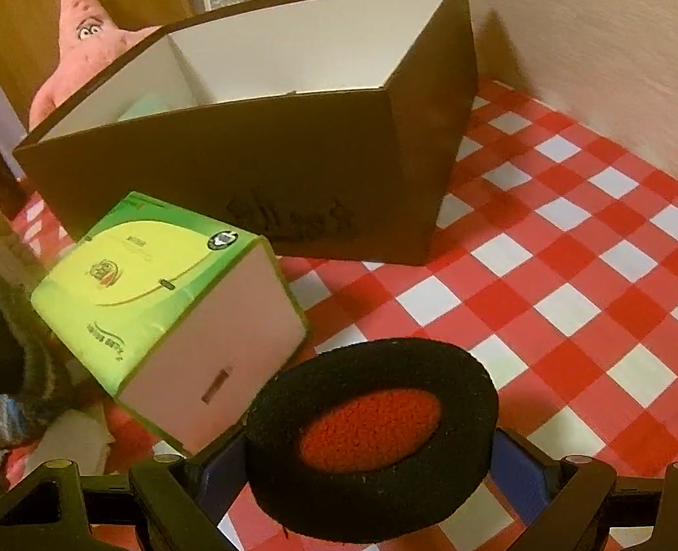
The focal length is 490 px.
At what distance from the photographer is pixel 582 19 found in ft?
0.997

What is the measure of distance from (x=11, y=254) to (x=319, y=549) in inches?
12.51

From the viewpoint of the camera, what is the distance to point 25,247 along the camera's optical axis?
0.351 metres

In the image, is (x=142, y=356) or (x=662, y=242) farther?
(x=662, y=242)

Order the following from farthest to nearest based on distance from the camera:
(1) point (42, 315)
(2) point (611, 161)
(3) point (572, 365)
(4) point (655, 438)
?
(2) point (611, 161), (1) point (42, 315), (3) point (572, 365), (4) point (655, 438)

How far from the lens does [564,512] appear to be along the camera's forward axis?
73 millimetres

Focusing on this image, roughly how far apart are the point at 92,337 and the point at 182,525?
157 mm

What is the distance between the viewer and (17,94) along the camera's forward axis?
0.579 meters

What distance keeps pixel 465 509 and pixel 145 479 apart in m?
0.148

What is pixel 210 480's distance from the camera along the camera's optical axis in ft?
0.366

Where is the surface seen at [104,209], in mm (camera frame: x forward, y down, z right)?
(364, -56, -189)

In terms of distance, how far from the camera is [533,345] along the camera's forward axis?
0.236 meters

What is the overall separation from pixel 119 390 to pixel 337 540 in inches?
4.13

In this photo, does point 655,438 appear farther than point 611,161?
No

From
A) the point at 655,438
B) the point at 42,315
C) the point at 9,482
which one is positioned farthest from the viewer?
the point at 9,482

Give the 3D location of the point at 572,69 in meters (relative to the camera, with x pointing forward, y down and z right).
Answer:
(0.343, -0.172, 0.186)

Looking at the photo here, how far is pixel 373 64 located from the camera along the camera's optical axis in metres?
0.457

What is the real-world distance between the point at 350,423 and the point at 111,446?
19.0 cm

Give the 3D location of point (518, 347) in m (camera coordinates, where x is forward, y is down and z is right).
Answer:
(0.237, 0.036, 0.092)

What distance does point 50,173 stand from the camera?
0.352 meters

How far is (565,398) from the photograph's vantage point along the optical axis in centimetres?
21.0

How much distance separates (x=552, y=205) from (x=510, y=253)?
5.4 centimetres

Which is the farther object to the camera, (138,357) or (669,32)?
(669,32)
